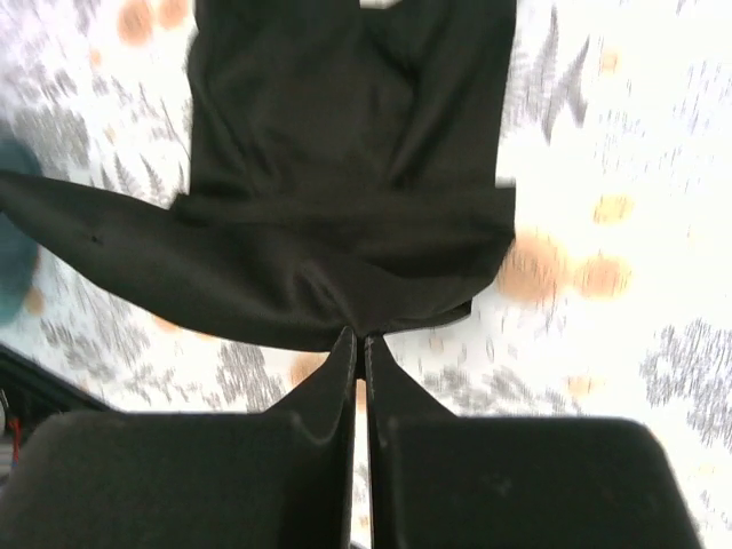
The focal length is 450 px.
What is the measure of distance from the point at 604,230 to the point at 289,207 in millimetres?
198

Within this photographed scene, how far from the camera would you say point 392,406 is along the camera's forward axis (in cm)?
8.3

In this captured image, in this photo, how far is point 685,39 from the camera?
0.234m

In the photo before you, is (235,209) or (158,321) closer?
(235,209)

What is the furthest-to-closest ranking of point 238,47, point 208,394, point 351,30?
point 208,394
point 238,47
point 351,30

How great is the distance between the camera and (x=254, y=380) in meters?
0.354

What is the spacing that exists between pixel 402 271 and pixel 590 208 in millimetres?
115

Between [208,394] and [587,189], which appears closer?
[587,189]

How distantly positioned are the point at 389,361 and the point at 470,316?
0.613ft

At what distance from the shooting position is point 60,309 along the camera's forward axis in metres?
0.430

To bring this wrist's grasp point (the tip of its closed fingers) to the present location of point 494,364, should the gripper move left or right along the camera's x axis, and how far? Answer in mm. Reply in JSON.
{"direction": "right", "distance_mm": 83}

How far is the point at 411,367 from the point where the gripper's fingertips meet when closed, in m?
0.165

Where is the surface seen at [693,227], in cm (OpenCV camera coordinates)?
(17.7, -2.8, 24.0)

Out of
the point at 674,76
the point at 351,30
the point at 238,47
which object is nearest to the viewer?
the point at 674,76

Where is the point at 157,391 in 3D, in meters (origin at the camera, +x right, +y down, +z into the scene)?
(-0.184, 0.099, 0.393)

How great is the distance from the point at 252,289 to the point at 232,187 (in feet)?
0.587

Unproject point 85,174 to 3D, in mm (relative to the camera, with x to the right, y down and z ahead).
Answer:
(-254, -95, 401)

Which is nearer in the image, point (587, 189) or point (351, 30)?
point (587, 189)

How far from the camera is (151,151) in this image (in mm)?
371

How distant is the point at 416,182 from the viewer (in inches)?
11.17

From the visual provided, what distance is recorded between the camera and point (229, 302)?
0.178 metres

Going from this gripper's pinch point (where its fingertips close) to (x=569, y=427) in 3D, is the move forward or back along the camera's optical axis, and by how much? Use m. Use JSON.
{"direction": "back", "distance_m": 0.116}

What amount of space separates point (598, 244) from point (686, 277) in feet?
0.157

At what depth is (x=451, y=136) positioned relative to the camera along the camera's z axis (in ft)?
0.903

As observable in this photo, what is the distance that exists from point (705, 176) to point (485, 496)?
10.91 inches

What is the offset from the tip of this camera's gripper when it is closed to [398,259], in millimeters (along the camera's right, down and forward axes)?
(21, -32, 129)

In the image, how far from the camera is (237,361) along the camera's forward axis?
1.175ft
